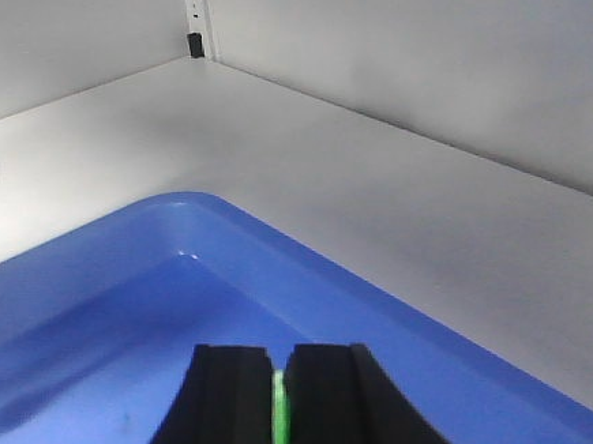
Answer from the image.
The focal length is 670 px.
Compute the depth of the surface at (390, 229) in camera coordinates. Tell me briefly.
402 millimetres, roughly.

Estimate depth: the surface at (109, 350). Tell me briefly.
317 millimetres or so.

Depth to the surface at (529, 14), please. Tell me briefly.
402 millimetres.

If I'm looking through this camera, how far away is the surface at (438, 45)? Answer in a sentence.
The surface at (438, 45) sits about 461 millimetres away.

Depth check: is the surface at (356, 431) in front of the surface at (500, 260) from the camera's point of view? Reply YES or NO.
YES

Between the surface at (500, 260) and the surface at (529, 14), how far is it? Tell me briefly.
About 149 millimetres.

